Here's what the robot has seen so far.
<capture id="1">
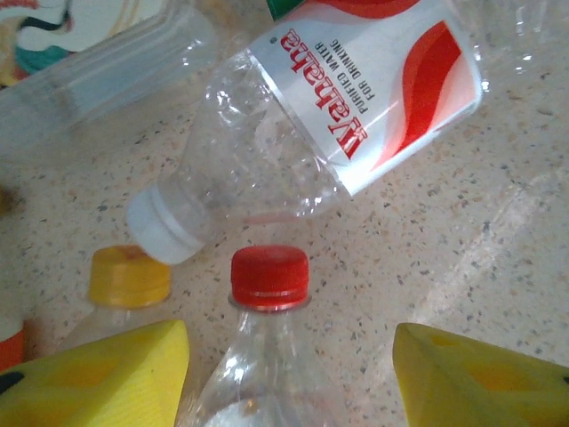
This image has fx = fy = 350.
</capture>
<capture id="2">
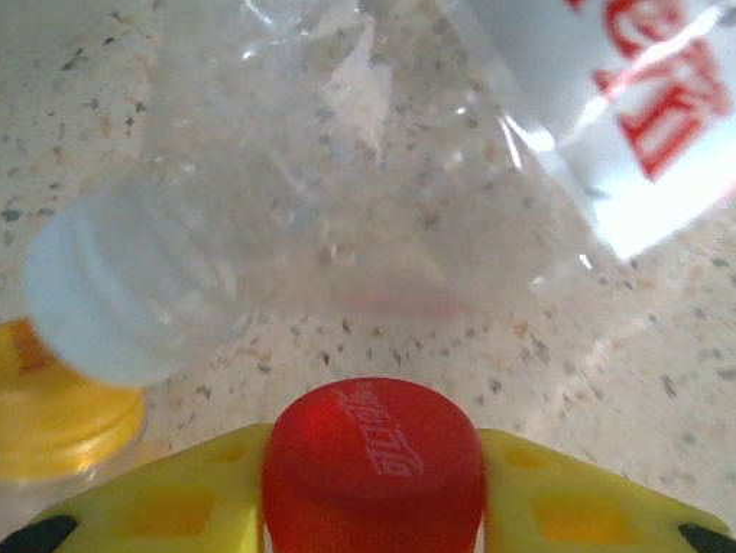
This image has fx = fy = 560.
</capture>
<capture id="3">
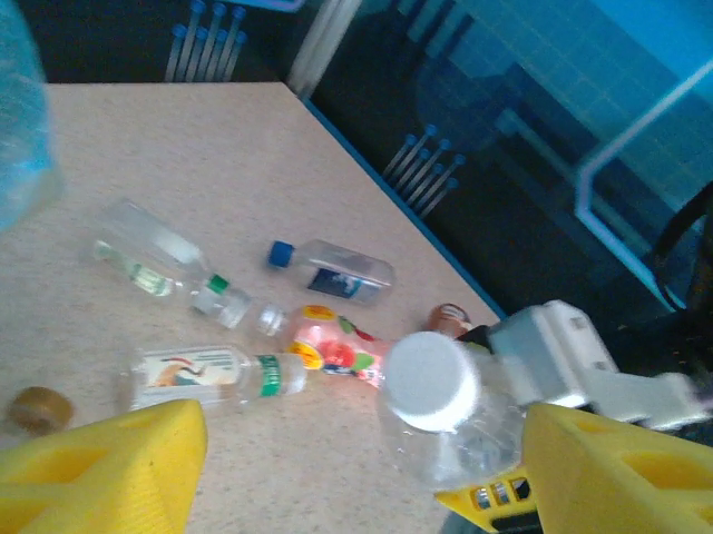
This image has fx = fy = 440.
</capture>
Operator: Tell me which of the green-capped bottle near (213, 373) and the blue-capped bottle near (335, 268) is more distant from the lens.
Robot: The blue-capped bottle
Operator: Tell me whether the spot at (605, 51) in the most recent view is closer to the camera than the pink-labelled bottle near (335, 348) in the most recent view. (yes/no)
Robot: No
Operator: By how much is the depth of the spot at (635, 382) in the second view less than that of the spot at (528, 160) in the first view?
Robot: 31 mm
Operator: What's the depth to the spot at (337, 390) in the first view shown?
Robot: 171 mm
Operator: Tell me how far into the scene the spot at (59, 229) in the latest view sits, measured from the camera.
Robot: 433 mm
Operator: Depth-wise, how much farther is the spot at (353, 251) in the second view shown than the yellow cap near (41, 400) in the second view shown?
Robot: 30 mm
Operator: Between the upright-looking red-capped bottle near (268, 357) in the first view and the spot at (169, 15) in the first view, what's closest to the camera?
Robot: The spot at (169, 15) in the first view
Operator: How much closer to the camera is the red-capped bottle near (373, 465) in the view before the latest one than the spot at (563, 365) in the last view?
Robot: 89 mm
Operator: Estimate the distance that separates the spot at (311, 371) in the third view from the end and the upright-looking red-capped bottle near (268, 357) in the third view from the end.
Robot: 22 mm
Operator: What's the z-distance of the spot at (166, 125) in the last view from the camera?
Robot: 608 mm
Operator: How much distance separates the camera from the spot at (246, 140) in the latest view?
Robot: 682 mm
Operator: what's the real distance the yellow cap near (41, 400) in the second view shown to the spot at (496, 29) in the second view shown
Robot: 85 mm
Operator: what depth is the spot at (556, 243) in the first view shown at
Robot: 152 mm
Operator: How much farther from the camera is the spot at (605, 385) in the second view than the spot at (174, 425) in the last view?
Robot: 40 mm
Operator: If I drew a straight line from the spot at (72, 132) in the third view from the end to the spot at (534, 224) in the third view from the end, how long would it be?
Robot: 223 mm
